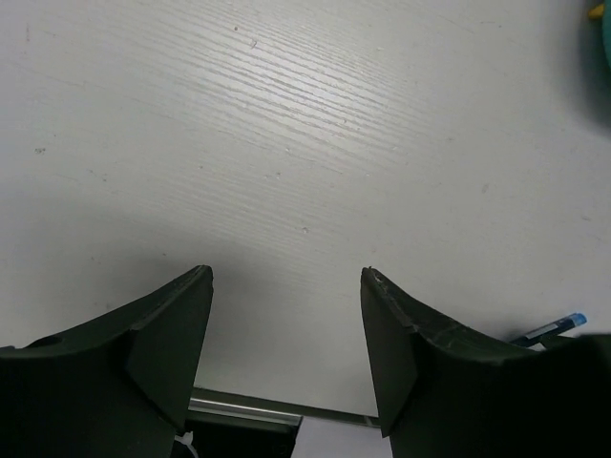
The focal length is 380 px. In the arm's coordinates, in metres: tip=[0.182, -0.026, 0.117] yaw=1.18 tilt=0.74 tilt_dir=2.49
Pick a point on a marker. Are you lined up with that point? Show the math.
Marker: pixel (567, 323)
Going straight down, the gripper lands at: (253, 229)
Offset right in the image ≈ 0.269 m
Offset up in the image ≈ -0.090 m
Image right, in the arm's axes = (cos(yaw), sin(yaw)) = (cos(1.18), sin(1.18)) = (0.381, 0.925)
Image up, in the arm's axes = (-sin(yaw), cos(yaw)) = (-0.925, 0.381)
Move = offset right * image right + offset up * image up = 0.269 * (0.381, 0.925) + (-0.090) * (-0.925, 0.381) = (0.186, 0.215) m
Goal = tip + move = (0.182, -0.026) + (0.186, 0.215) = (0.368, 0.189) m
Length of the move = sqrt(0.186^2 + 0.215^2) = 0.284 m
Lined up (within 0.02 m)? 0.284 >= 0.02, so no
